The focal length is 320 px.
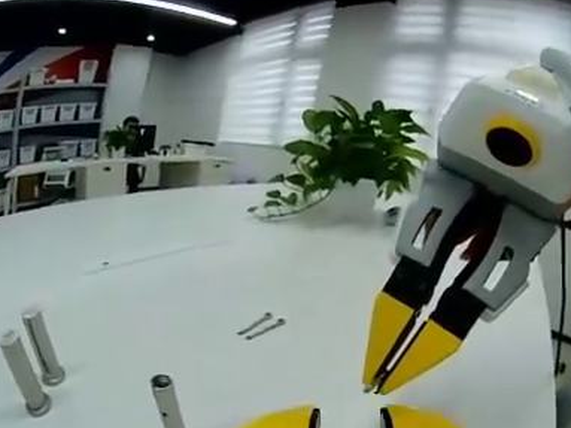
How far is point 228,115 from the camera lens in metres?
4.29

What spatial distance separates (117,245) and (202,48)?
5.50 meters

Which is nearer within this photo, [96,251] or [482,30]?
[96,251]

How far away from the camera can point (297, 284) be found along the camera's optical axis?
0.43 metres

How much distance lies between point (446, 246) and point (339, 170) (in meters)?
0.67

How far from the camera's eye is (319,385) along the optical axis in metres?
0.23

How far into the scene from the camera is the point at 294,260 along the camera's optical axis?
0.53 meters

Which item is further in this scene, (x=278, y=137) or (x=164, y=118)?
(x=164, y=118)

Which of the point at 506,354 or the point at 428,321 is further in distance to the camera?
the point at 506,354

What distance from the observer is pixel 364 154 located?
0.81m

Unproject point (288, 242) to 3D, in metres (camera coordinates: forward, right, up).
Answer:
(0.624, 0.006, -0.056)

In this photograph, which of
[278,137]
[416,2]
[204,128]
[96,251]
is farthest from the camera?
[204,128]

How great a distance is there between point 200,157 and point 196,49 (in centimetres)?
305.0

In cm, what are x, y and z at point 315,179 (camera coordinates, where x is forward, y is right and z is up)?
(83.3, 7.7, 9.1)

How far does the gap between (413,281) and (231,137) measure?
4324 millimetres

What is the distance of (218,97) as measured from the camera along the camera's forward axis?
449.4cm

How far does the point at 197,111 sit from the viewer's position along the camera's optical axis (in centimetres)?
492.1

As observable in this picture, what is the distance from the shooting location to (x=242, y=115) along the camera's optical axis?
4067mm

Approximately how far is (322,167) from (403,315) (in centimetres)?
71.4

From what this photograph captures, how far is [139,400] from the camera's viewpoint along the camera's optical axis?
19.4 centimetres

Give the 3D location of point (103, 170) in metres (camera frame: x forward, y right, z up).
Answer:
(2.545, -1.684, 0.460)

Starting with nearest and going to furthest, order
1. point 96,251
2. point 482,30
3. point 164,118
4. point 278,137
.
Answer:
point 96,251 < point 482,30 < point 278,137 < point 164,118

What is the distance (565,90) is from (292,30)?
399.8 cm
